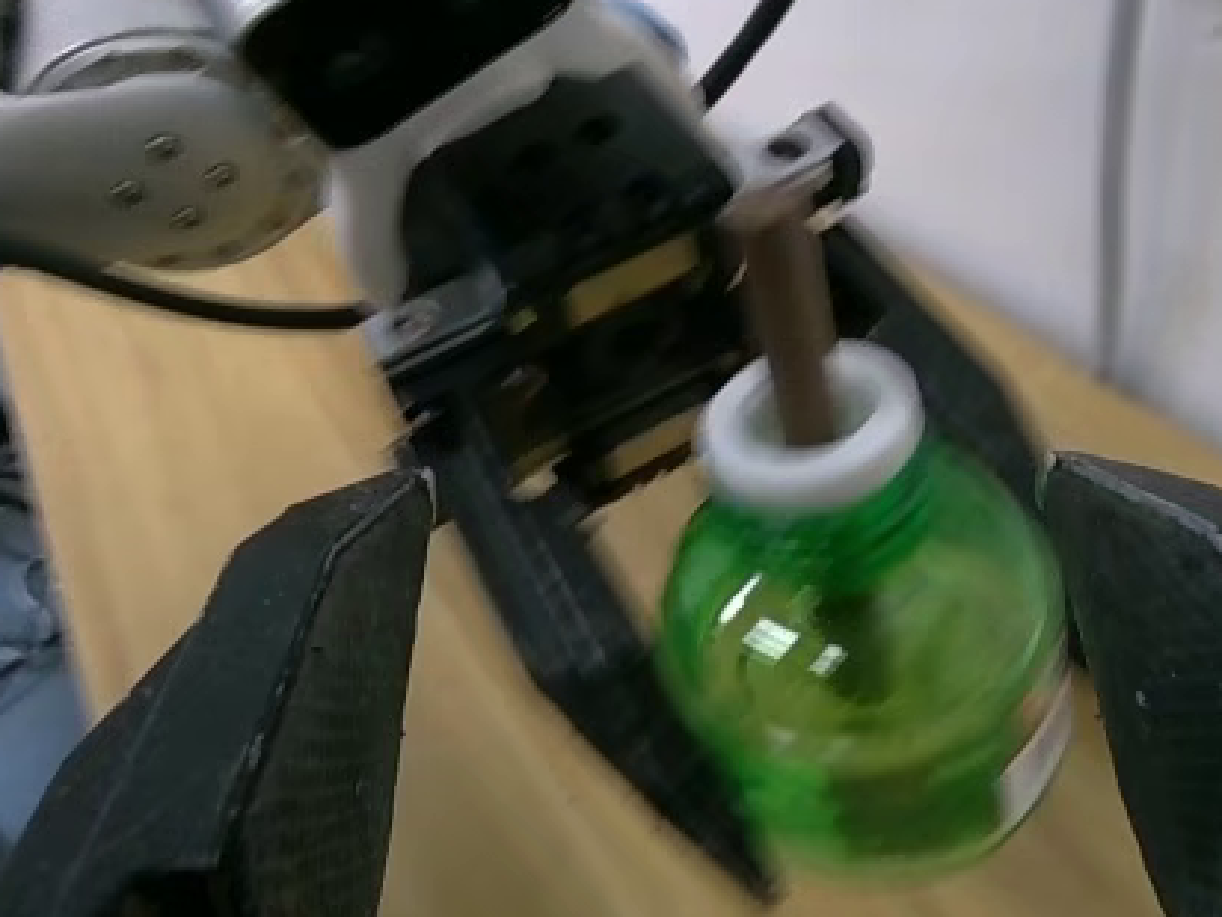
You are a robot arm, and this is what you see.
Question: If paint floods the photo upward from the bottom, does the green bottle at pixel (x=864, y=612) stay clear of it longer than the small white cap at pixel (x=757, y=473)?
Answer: No

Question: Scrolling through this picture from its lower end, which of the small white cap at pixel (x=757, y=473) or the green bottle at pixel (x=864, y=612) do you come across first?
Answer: The green bottle

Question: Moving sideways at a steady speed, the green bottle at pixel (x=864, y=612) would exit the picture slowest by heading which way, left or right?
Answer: Left

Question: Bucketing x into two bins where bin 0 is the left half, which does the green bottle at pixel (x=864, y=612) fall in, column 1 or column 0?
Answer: Column 1

